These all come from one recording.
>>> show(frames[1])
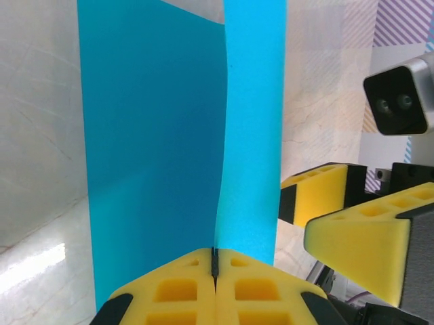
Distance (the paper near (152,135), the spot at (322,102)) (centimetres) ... 24.8
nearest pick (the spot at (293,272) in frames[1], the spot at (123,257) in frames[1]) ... spot at (123,257) in frames[1]
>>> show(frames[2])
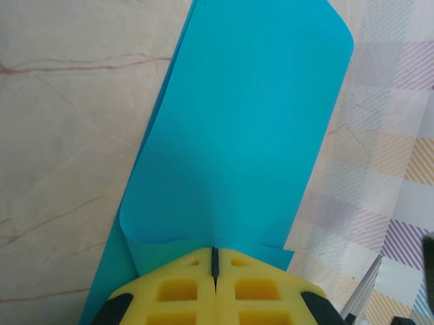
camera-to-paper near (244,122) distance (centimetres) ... 8.6
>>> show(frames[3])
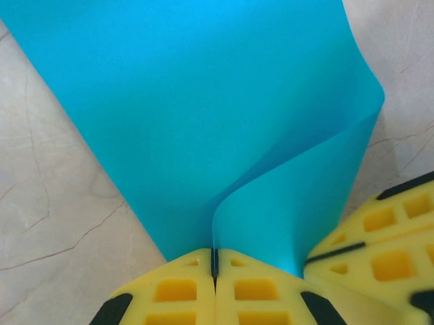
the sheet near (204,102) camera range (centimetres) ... 8.2
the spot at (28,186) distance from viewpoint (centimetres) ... 7.3
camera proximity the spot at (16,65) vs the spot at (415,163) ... spot at (16,65)
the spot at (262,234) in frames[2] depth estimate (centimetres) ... 11.2
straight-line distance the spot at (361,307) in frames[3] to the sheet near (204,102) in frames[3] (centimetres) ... 7.1
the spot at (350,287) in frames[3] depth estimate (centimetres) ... 7.1
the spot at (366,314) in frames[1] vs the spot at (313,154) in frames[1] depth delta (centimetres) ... 7.3
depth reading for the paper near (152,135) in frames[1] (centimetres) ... 12.5
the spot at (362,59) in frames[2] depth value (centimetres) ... 15.8
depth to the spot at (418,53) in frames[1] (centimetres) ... 48.1
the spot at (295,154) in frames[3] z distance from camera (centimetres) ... 9.4
